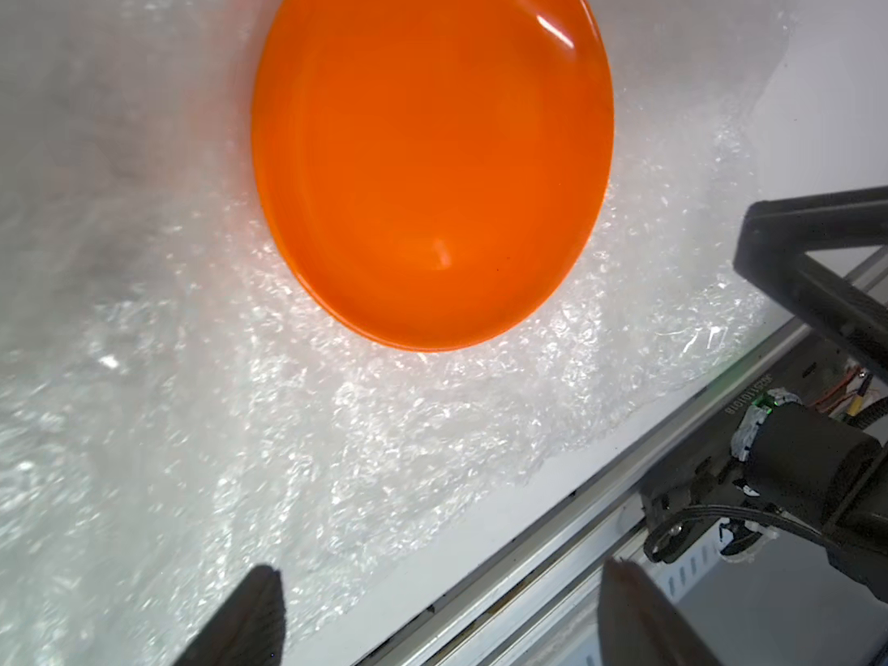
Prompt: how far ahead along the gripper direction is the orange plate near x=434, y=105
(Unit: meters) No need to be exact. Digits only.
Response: 0.15

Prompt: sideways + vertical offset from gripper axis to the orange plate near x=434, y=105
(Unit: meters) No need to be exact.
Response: 0.01 left and 0.05 up

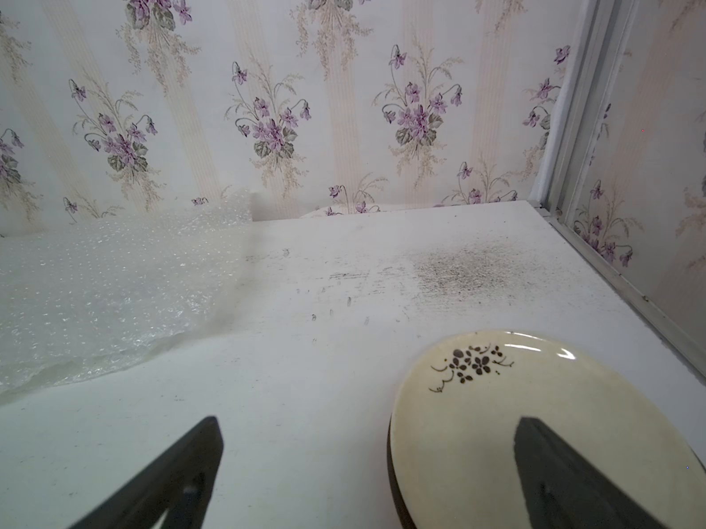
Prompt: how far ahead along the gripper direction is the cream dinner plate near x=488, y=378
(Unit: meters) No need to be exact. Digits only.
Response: 0.10

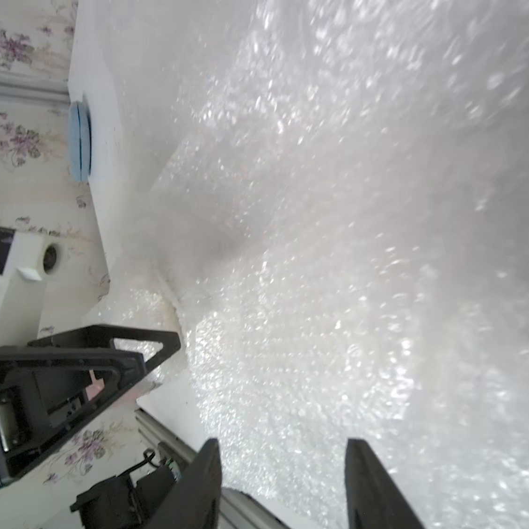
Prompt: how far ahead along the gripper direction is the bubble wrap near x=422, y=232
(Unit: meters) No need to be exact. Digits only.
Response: 0.07

